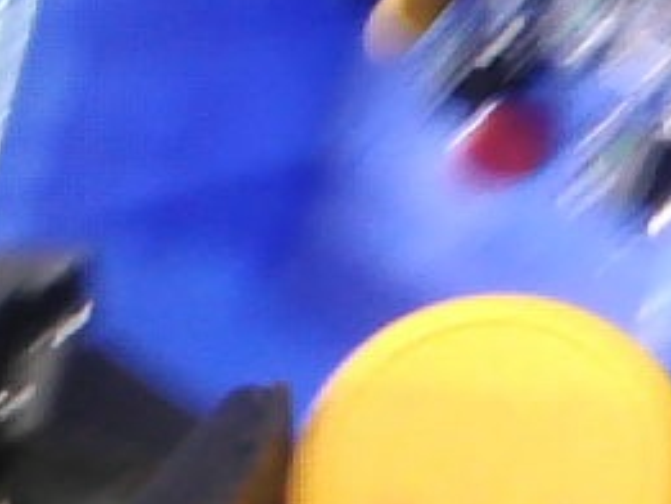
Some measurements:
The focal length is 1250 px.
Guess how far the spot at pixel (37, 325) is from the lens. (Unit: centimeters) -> 21.1 cm
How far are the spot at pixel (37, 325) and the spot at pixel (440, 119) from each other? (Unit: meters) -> 0.360 m
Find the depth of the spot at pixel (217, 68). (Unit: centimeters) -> 60.6 cm
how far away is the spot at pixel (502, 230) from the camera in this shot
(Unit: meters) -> 0.505 m
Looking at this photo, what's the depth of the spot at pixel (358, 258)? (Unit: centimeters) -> 58.6 cm
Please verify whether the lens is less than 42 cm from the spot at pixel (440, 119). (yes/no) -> No
